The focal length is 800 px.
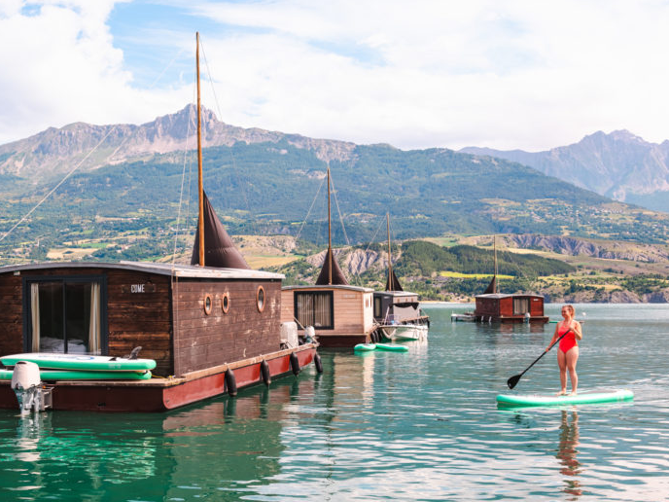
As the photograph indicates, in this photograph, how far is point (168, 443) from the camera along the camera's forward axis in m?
22.2

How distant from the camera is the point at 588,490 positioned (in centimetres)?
1721

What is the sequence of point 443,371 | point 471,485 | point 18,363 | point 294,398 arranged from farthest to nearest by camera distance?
point 443,371
point 294,398
point 18,363
point 471,485

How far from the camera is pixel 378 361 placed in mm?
54659

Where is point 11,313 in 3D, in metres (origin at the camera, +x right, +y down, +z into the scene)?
(-11.73, 2.28, 28.21)

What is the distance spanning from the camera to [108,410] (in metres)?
26.3

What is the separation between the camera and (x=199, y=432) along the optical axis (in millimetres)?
24117

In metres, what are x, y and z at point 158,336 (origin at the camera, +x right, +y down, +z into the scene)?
(-6.13, 2.97, 27.37)

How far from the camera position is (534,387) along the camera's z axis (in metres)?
38.8

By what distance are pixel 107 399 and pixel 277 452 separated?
25.5ft

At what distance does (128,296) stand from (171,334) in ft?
6.79

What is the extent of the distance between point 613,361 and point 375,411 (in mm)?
29637

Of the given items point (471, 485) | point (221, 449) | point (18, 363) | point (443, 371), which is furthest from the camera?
point (443, 371)

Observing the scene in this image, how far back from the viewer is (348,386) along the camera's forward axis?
3871 cm

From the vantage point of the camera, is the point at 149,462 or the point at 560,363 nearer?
the point at 149,462

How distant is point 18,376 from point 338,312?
38240 millimetres

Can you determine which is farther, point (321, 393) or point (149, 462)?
point (321, 393)

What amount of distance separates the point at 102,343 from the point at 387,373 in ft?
72.9

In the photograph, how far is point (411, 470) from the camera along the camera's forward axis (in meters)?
19.1

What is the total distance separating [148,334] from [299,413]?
20.5 feet

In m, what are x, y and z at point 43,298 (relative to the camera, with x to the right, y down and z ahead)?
(-10.53, 1.71, 28.20)

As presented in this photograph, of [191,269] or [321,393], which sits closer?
[191,269]

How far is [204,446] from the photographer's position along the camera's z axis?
21993 mm
